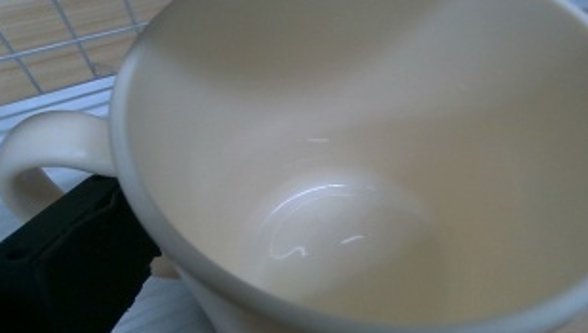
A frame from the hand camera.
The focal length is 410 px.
- Is the distance from the camera to the spot at pixel 172,105 greater than the distance to the spot at pixel 470,139? Answer yes or no.
- No.
- Ranking the spot at pixel 581,21 and the cream mug near 381,162 by distance from the camera, which comes out farther?
- The cream mug near 381,162, by depth.
- What depth does the camera see the spot at pixel 269,176 at?
- It's roughly 12.2 centimetres from the lens.
- How far does the spot at pixel 214,46 lie from the point of view of this shot?
- Somewhere near 8.8 centimetres.
- So how far away from us is the spot at pixel 345,8 in this picture?
- Close to 9.6 centimetres.
- i need the depth for the spot at pixel 469,109
- The depth is 10.1 centimetres.
